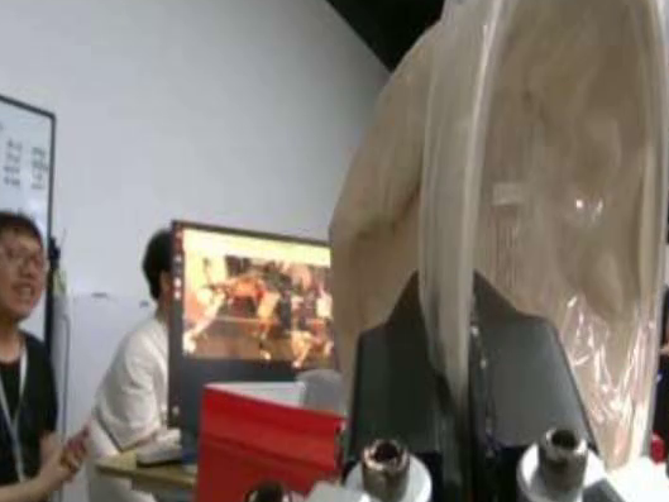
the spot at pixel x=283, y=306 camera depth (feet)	5.1
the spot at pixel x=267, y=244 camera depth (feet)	5.1
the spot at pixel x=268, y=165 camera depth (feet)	14.8
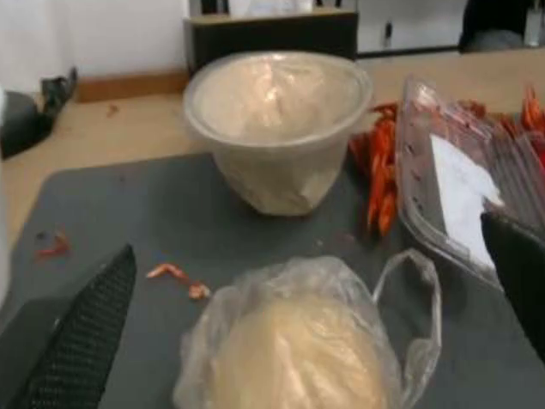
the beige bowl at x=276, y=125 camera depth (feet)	1.3
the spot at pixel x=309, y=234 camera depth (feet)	1.0
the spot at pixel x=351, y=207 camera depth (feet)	1.1
